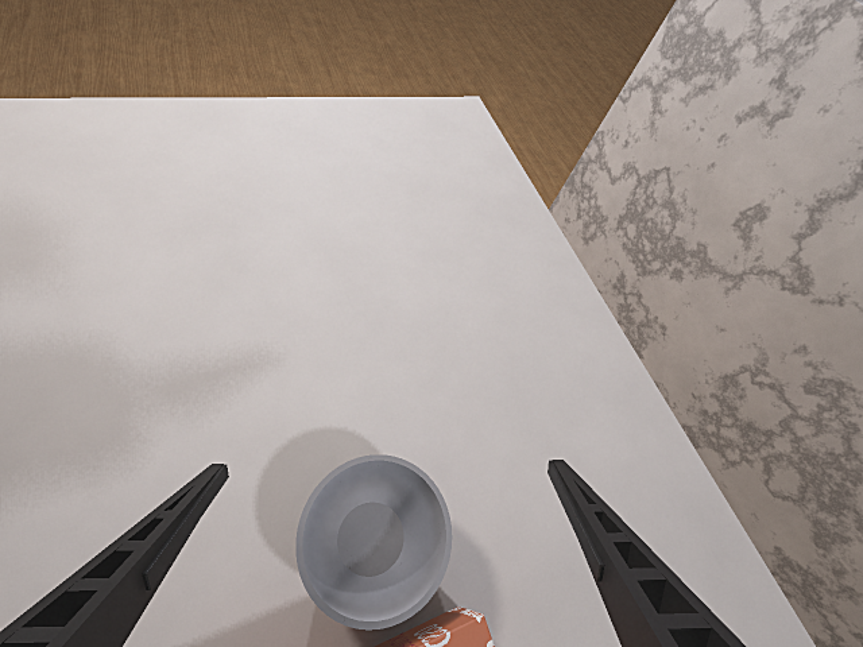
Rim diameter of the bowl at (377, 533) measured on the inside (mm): 75
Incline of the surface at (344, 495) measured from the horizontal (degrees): 54
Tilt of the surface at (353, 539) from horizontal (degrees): 0
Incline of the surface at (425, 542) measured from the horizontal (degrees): 59
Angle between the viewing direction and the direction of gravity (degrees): 33
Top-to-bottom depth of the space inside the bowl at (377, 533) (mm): 38
